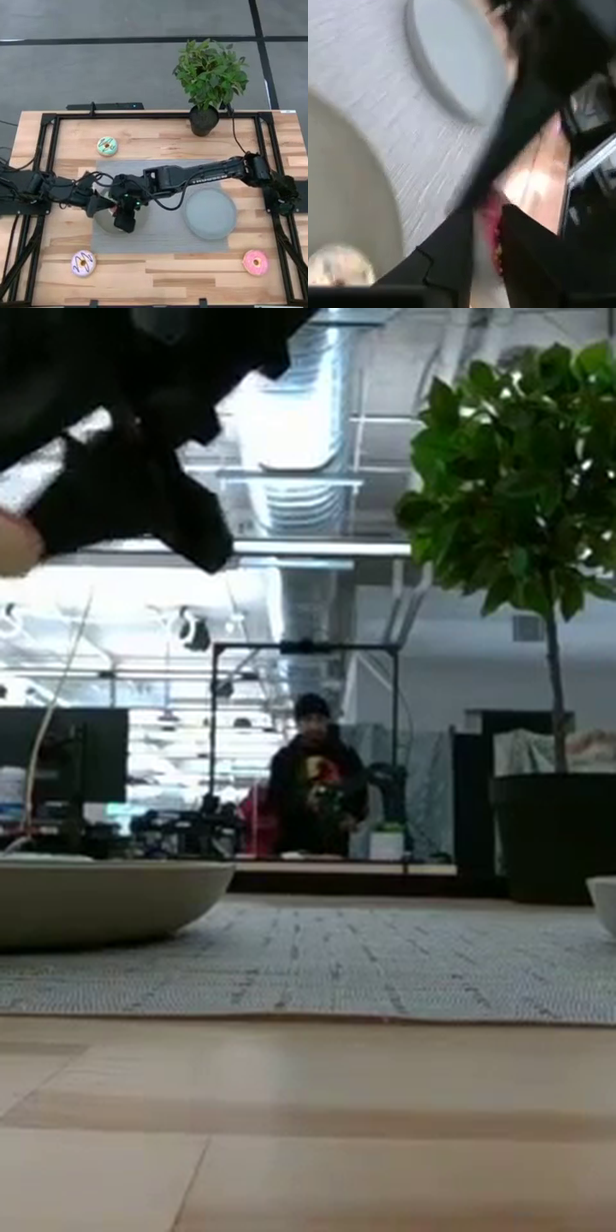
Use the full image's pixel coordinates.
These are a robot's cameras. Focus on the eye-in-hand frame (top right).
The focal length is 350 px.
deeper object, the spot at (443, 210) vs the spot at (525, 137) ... spot at (443, 210)
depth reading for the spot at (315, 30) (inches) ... 10.8
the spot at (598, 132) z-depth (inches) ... 28.1
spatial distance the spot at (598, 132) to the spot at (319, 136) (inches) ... 24.0
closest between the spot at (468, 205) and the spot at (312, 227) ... spot at (468, 205)
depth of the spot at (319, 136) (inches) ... 9.2
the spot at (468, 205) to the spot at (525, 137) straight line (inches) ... 1.2
